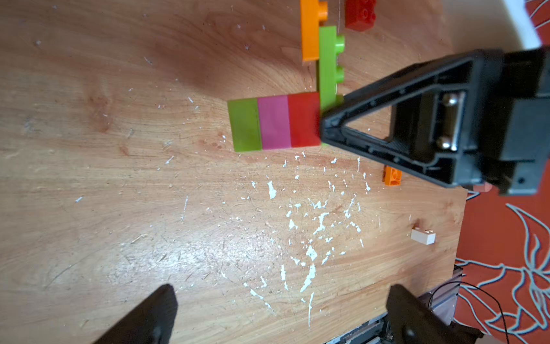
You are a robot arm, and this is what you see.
Check: the bench at <84, 185> nearer than 26 cm to camera? Write 1 for yes and 0 for no.
=> 1
For this image, is the camera closer to point <249, 77> or not, when compared with the lego bricks at <274, 122>? Write 1 for yes and 0 for no.
=> 0
Which is the more faraway one, point <267, 140> or point <110, 198>?
=> point <110, 198>
